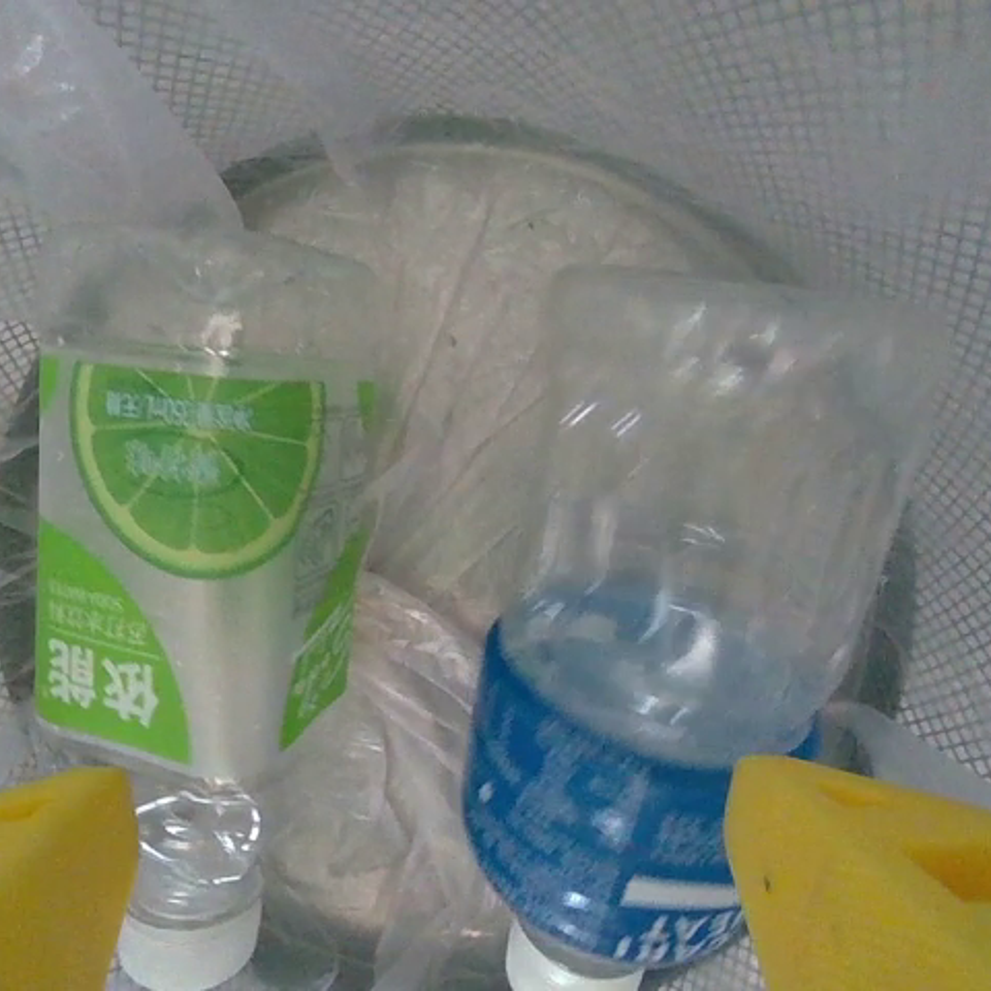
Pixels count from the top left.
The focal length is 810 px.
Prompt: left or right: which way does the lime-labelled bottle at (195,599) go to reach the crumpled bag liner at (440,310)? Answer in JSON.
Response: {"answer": "right"}

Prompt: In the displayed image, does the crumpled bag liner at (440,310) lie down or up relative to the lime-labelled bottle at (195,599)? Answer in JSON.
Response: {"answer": "up"}

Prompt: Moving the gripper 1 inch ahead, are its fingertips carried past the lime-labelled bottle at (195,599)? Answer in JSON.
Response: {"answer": false}

